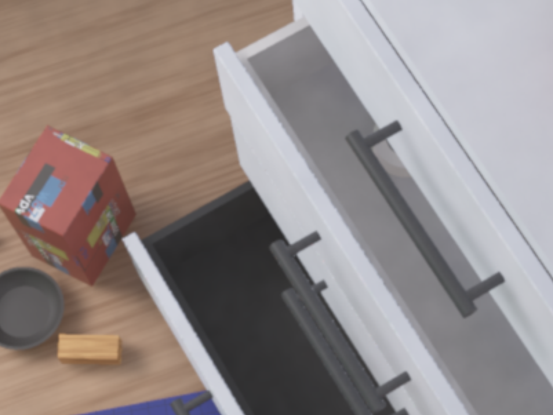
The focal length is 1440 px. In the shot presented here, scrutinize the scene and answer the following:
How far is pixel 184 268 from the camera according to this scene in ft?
4.364

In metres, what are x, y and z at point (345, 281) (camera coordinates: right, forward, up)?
(0.050, 1.035, -0.054)

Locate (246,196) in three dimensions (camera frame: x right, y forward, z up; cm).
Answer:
(-2.7, 127.9, 1.0)

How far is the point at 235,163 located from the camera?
138.5cm

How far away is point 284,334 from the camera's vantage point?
4.270ft

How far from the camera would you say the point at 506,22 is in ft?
2.909

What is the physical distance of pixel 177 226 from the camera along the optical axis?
126.0cm

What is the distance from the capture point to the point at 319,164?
1.108m

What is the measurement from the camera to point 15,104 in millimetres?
1420

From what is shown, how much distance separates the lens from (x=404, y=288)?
42.04 inches

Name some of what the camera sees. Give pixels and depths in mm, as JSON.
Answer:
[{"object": "box", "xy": [68, 206], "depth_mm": 1228}, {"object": "block", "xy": [90, 349], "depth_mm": 1305}]

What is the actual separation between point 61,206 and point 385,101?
1.281 ft
